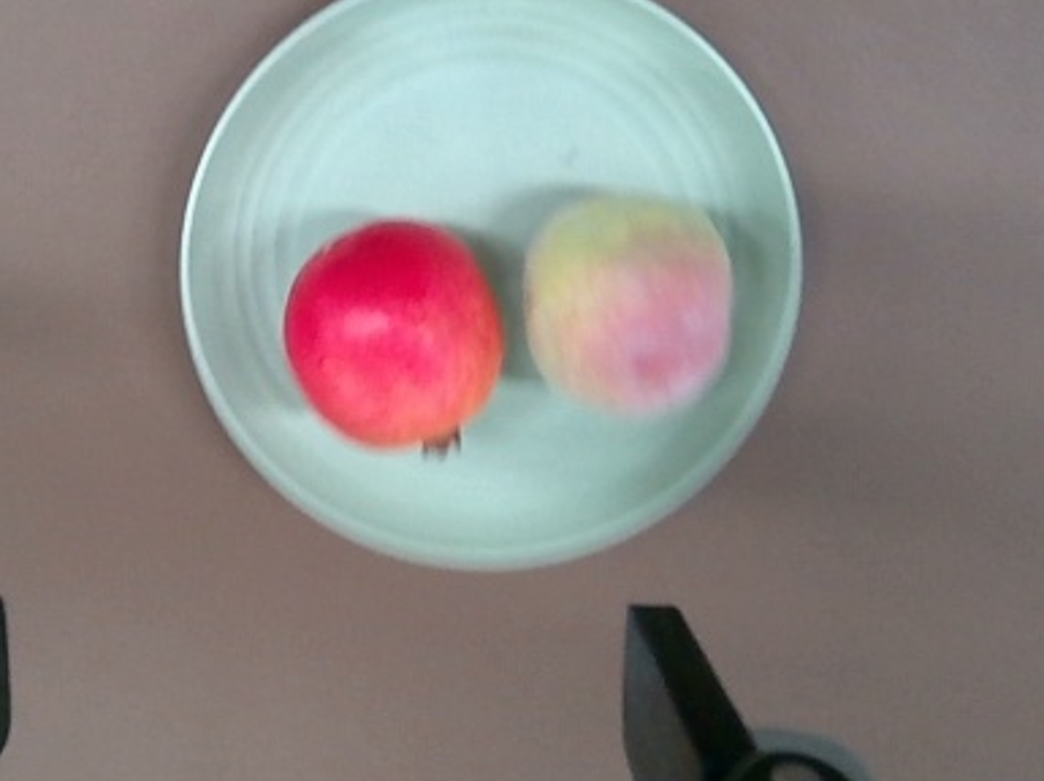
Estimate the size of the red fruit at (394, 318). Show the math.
Physical size: about 7.5 cm
Edges: (394, 221), (394, 446)
Size in pixels = 446 - 221 = 225 px
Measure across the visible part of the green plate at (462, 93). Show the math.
Physical size: about 22.6 cm
Edges: (183, 264), (798, 264)
Size in pixels = 798 - 183 = 615 px
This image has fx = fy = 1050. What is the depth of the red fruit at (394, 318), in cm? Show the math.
Depth = focal length * physical size / size in pixels = 1050 * 7.5 / 225 = 35.0 cm
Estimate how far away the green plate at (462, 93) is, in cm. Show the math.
Depth = focal length * physical size / size in pixels = 1050 * 22.6 / 615 = 38.6 cm
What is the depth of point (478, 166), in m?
0.393
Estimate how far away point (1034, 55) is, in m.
0.387
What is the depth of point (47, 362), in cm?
41.7
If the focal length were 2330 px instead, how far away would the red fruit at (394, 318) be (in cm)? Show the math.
Depth = focal length * physical size / size in pixels = 2330 * 7.5 / 225 = 77.7 cm
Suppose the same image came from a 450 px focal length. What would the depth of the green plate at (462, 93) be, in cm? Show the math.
Depth = focal length * physical size / size in pixels = 450 * 22.6 / 615 = 16.5 cm
